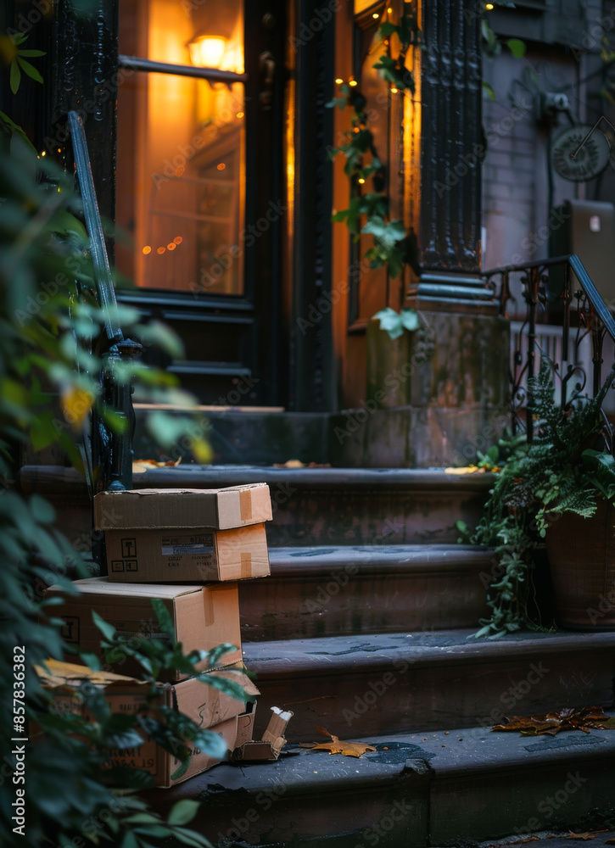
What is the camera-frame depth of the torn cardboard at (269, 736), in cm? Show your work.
Opposite edges: (289, 710), (244, 761)
Physical size across the line of sight: about 19.1 cm
Size in the image = sqrt((289 - 244)^2 + (761 - 710)^2) = 68 px
Focal length: about 830 px
Depth = focal length * physical size / size in the image = 830 * 19.1 / 68 = 233.1 cm
